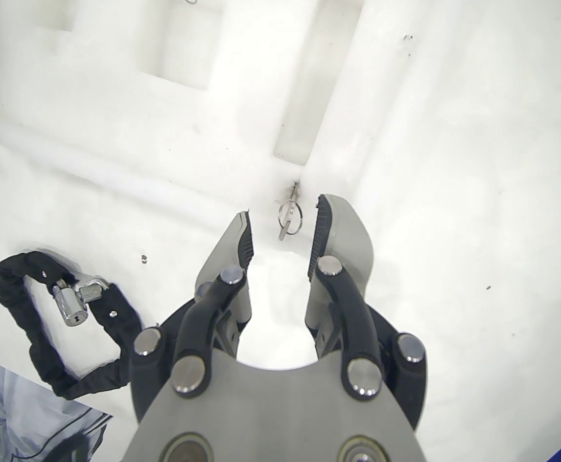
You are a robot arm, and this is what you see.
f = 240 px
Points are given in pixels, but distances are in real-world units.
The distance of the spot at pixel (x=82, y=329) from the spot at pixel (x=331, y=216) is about 342 mm.
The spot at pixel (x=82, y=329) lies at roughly 281 mm from the camera.
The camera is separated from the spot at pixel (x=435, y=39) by 108 mm.
